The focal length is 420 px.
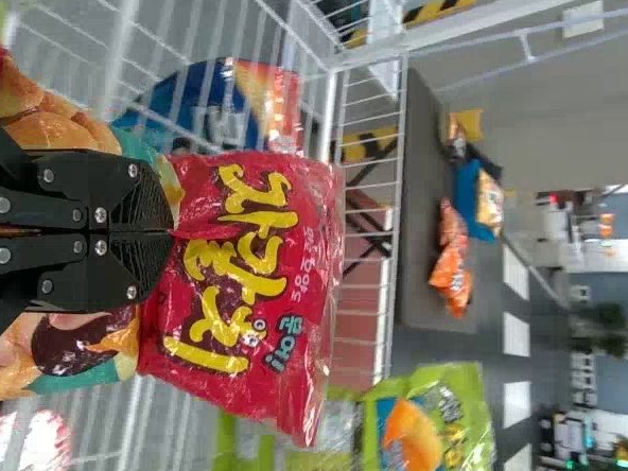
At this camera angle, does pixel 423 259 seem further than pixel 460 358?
No

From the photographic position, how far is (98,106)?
0.267 metres

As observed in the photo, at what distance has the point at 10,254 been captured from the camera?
97 millimetres

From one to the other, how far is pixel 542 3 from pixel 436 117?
3.384 ft

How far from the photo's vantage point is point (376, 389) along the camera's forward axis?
32.0cm

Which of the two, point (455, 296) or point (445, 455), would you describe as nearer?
point (445, 455)

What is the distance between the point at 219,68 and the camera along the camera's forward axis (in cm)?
42.3

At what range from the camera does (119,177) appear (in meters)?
0.135

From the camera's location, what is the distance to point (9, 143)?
101 mm

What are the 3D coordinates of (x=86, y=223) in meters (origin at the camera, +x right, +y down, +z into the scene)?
(-0.068, -0.004, 0.123)

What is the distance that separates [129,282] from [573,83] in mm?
1734

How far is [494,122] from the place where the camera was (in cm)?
163.4

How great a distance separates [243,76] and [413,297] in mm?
859

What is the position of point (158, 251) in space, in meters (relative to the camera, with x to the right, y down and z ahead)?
(-0.061, 0.006, 0.165)

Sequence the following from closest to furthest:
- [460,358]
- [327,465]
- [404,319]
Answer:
[327,465]
[404,319]
[460,358]

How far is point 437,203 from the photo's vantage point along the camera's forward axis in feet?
4.360

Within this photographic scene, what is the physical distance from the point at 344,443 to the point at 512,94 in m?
1.625

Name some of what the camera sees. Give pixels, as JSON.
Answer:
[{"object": "red bag", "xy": [241, 284]}]
